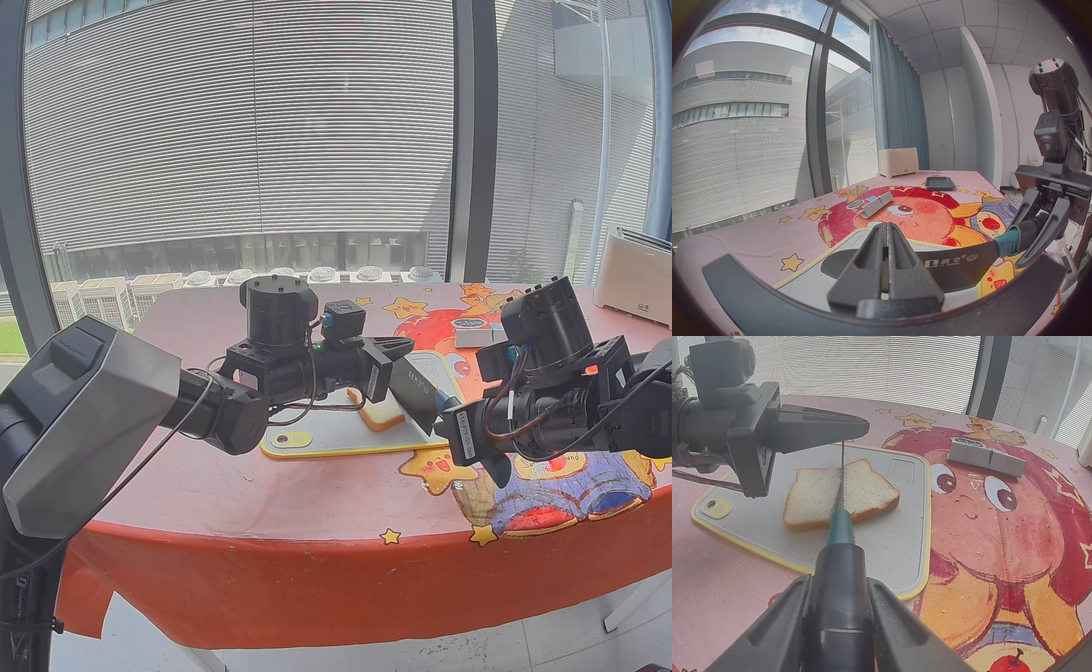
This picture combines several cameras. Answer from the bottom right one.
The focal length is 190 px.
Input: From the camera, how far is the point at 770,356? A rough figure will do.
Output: 76 cm
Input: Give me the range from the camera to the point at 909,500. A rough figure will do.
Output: 20 cm
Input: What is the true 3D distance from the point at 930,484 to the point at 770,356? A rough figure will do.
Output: 118 cm
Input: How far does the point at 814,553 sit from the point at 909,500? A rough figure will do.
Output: 11 cm
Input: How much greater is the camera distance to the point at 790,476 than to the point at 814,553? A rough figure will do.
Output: 6 cm
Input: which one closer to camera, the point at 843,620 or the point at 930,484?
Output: the point at 843,620
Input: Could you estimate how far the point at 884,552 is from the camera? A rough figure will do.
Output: 16 cm
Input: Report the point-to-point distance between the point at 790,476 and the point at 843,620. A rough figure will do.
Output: 19 cm
